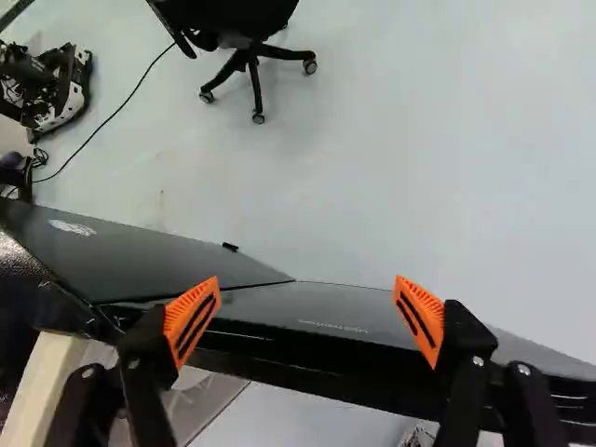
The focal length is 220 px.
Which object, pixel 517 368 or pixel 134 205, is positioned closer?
pixel 517 368

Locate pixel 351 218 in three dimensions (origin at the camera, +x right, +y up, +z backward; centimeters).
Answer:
(19.4, 6.3, -98.0)

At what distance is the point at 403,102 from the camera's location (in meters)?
1.021

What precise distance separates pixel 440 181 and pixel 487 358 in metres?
0.978

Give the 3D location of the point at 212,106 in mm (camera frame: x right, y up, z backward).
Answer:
(-547, 729, -1280)

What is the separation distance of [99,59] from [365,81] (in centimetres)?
204.3

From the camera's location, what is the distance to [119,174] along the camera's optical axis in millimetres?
1351

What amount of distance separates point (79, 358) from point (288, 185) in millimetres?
936

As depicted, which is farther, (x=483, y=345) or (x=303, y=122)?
(x=303, y=122)

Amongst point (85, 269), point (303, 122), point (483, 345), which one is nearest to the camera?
point (483, 345)

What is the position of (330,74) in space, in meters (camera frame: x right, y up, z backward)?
(0.117, 0.816, -1.138)

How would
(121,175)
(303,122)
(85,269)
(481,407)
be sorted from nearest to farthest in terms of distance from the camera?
(481,407) < (85,269) < (303,122) < (121,175)

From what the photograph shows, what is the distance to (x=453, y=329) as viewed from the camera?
0.119m

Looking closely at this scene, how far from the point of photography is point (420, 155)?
3.154ft

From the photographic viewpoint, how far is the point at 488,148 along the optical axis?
2.966 ft

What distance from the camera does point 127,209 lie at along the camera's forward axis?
1283 millimetres

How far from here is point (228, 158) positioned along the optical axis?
1.187 metres

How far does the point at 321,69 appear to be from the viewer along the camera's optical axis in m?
1.155

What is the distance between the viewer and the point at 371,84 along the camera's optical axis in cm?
107.5

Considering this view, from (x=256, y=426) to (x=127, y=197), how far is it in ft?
4.516

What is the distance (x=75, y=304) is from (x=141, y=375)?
7.58 inches

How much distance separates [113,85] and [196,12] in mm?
1280

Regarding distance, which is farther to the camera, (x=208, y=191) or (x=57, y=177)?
(x=57, y=177)
